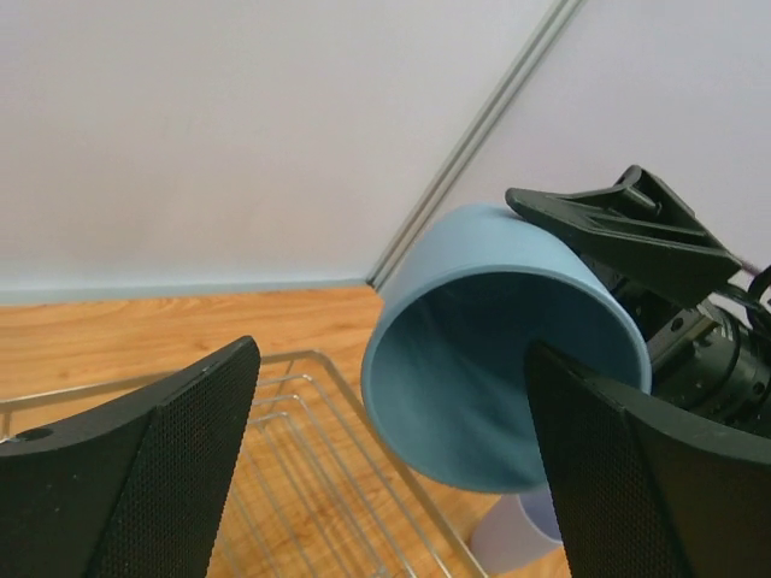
In which direction and by how much should the end effector translate sideways to align with the lavender cup @ (524, 530)?
[A] right: 5.5 inches [B] left: 5.5 inches
-> A
You're trying to reach the blue cup @ (506, 349). Move left or right?
[A] right [B] left
-> A
Along the approach direction, how far is the blue cup @ (506, 349) past the fingertips?
[A] 3.2 inches [B] 6.9 inches [C] 1.5 inches [D] 0.7 inches
-> D
What distance along the pointing axis separates the jaws from the lavender cup @ (524, 530)?
[A] 2.0 inches [B] 8.3 inches [C] 4.0 inches
-> A
